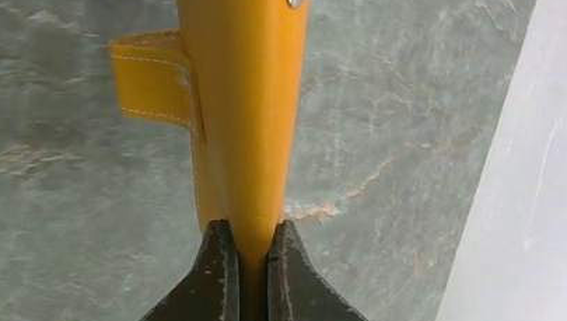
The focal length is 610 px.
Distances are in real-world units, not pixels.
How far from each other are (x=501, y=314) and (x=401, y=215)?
19.3 cm

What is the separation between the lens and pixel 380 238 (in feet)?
1.280

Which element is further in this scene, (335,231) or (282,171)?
(335,231)

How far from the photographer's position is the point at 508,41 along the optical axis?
19.31 inches

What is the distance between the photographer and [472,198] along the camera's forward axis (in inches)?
20.77

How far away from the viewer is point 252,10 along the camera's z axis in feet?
0.330

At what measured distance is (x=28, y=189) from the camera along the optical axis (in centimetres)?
17.7

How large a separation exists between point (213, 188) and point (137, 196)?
3.39 inches

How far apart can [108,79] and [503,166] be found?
0.438m

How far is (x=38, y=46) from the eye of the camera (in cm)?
16.8

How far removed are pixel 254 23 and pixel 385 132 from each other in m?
0.263

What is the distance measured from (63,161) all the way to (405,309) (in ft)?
1.119

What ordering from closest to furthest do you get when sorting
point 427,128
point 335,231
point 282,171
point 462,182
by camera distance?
point 282,171, point 335,231, point 427,128, point 462,182

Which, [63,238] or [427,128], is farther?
[427,128]

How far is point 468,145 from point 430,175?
6.7 centimetres

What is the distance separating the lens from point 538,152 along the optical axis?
533 millimetres

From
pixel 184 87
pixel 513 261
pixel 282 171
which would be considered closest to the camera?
pixel 282 171

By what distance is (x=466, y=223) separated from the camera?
0.559 m

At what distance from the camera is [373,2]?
1.005 ft

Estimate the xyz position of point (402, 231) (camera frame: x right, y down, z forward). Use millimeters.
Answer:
(81, 49, 419)

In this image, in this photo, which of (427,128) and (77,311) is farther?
(427,128)

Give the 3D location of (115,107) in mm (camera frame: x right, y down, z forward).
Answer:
(-55, -17, 195)

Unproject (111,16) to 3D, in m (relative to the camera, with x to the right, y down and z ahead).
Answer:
(-0.053, -0.044, 0.185)
